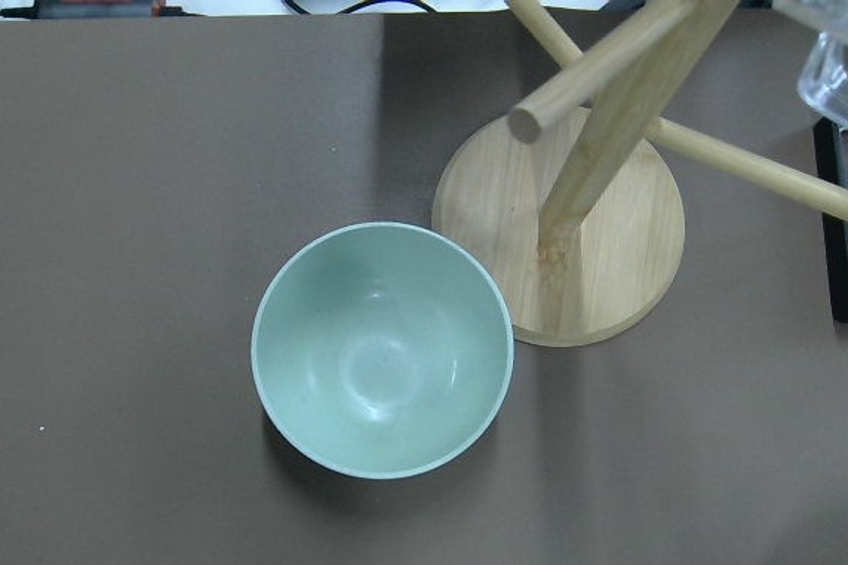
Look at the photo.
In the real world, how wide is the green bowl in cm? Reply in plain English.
The real width of the green bowl is roughly 13.3 centimetres.
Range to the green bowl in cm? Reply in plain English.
The distance between the lens and the green bowl is 40.0 centimetres.
